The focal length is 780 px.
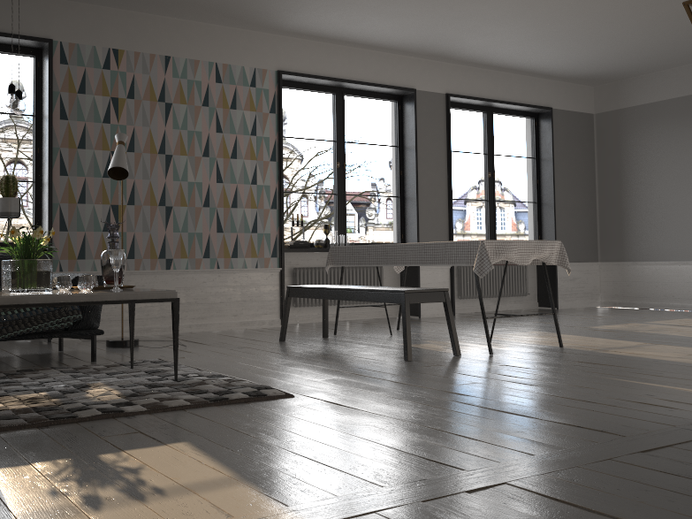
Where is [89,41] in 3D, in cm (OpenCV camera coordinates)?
(-230, -195, 684)

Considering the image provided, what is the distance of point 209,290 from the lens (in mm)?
7488

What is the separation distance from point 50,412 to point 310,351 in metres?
2.60

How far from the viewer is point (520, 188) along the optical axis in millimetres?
54558

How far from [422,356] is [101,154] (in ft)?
11.5

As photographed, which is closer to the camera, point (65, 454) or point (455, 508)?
point (455, 508)

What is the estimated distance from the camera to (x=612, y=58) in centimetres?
930

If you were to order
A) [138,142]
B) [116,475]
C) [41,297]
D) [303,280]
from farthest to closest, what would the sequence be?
[303,280], [138,142], [41,297], [116,475]

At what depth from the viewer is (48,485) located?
230 centimetres

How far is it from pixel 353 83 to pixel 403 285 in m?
2.48

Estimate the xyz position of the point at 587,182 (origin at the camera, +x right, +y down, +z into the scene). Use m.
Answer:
(3.25, -1.04, 10.69)

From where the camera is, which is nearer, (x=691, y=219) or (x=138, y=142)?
(x=138, y=142)

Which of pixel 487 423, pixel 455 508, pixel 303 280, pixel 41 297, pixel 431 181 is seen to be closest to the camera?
pixel 455 508

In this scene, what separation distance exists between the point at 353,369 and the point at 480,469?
232 cm

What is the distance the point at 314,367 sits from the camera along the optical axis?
4869 mm

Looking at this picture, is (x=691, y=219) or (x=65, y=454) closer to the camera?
(x=65, y=454)

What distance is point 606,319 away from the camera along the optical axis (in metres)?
8.46

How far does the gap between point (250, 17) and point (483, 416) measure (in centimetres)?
523

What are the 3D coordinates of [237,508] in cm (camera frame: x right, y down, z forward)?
(-29, 66, 209)

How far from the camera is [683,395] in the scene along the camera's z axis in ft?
12.4

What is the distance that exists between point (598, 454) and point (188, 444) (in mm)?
1409

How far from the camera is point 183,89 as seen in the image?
7.35 metres

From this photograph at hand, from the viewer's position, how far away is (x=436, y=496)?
219cm
